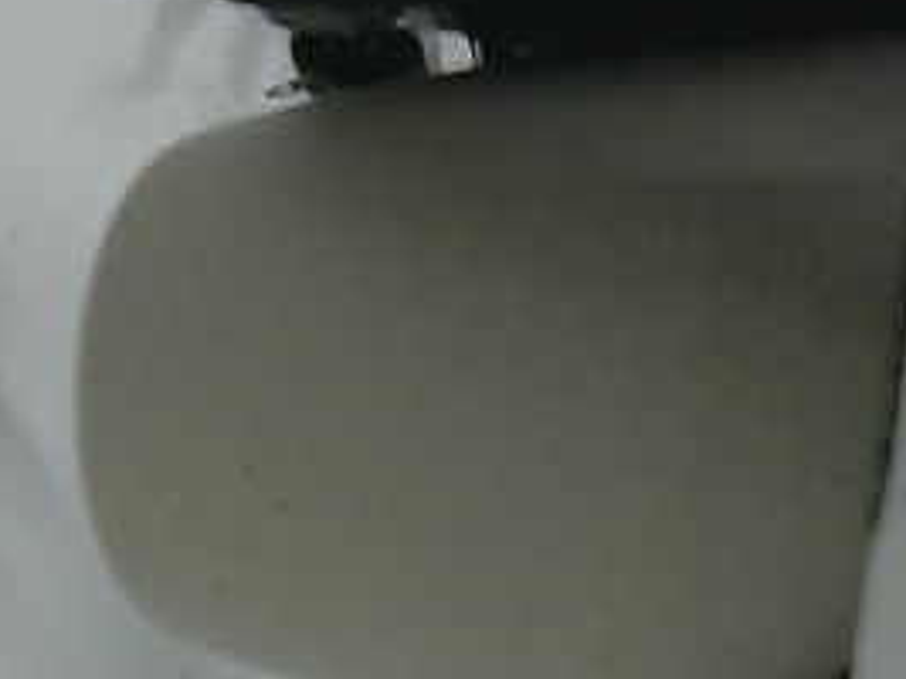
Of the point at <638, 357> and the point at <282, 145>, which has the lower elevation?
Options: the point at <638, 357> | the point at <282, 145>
the point at <282, 145>
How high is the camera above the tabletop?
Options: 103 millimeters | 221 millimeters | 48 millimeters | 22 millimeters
221 millimeters
